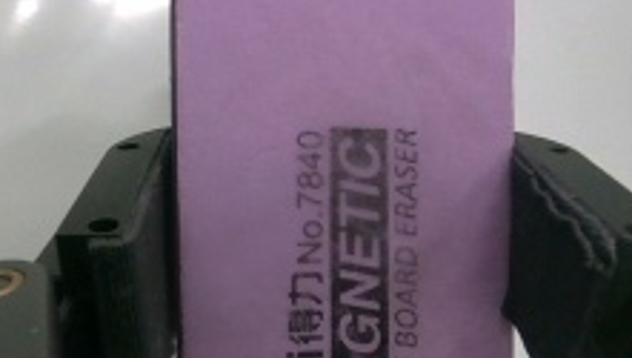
1. what depth is the surface at (278, 4) at
9.9 cm
2. In this picture, how far from the camera is the surface at (295, 58)?
9.9 cm
3. Work out how far the surface at (241, 38) is from the camera's viewpoint.
9.8 cm
4. Does the surface at (330, 98) fall at a range of less than 20 cm from the camera?
yes
5. Could you estimate how far the surface at (210, 161) is from the camera?
9.6 cm
6. How much distance separates the camera from the surface at (501, 199)?
10.4 cm
7. Depth reading at the surface at (87, 339)?
8.0 cm
8. Report the point-to-point distance between the surface at (241, 38) and the surface at (295, 58).
0.9 cm
